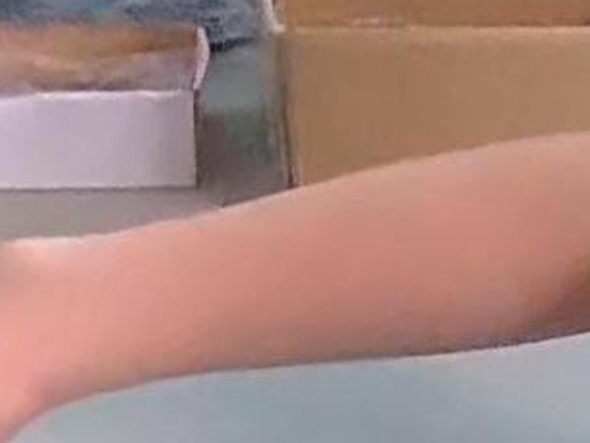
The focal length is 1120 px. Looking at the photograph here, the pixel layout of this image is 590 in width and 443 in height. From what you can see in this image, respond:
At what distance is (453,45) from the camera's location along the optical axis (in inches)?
25.51

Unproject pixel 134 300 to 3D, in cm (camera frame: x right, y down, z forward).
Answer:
(-5.3, 2.6, 38.3)

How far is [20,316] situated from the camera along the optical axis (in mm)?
375

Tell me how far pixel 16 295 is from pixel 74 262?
0.02 m

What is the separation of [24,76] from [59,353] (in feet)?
1.51

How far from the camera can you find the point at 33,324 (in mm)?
377

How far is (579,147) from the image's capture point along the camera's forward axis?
39.1cm

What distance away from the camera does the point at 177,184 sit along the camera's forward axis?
74.5 cm

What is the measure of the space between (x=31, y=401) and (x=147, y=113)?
0.35m

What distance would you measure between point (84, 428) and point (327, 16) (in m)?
0.49

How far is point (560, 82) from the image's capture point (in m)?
0.68

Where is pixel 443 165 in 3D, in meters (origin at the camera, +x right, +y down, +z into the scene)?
(0.053, -0.020, 0.396)

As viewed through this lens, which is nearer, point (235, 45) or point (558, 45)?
point (558, 45)

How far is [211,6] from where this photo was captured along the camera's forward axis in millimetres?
992

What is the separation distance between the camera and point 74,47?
0.82 m

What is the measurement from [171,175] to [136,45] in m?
0.14

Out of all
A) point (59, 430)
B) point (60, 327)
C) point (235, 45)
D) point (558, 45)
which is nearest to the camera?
point (60, 327)

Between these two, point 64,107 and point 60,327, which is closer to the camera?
point 60,327

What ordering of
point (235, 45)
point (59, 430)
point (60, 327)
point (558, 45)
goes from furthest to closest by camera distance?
point (235, 45) > point (558, 45) > point (59, 430) > point (60, 327)

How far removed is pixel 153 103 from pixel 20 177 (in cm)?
9.7

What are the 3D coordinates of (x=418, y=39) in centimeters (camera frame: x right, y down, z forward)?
(7.1, -10.5, 64.2)

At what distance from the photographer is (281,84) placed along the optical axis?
654 mm
